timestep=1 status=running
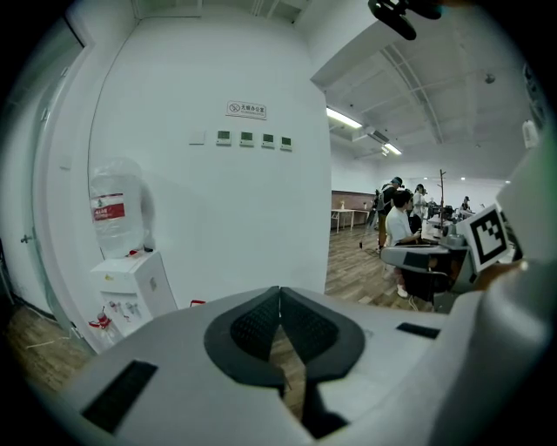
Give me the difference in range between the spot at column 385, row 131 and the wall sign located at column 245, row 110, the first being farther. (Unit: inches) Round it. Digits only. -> 110
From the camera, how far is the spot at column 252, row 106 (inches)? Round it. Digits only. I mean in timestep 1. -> 27
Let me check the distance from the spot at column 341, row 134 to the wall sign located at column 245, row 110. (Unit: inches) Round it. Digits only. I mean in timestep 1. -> 171
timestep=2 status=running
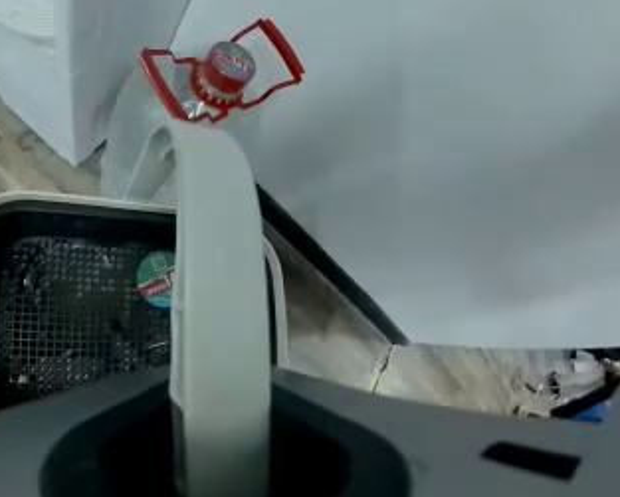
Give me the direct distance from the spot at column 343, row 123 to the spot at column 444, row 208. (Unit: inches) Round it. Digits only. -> 10
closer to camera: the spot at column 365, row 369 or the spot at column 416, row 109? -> spot at column 416, row 109
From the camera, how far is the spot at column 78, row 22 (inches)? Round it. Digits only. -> 8
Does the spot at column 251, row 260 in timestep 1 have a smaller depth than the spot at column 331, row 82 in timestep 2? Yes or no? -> no
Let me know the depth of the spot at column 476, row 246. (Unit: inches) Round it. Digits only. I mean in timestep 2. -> 26
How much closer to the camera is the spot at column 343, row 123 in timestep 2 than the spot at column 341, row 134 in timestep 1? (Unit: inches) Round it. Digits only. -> 122
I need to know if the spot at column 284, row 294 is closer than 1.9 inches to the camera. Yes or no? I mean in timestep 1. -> no
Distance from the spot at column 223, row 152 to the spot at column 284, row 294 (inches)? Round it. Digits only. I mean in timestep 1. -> 32
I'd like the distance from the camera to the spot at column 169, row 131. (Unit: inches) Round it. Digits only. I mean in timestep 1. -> 21
